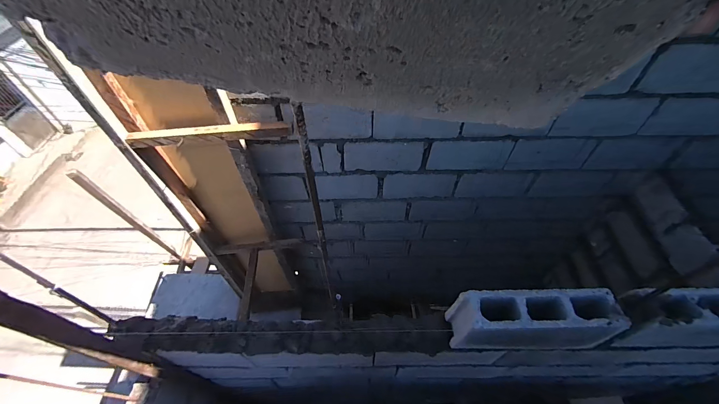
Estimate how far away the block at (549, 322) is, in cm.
80.1
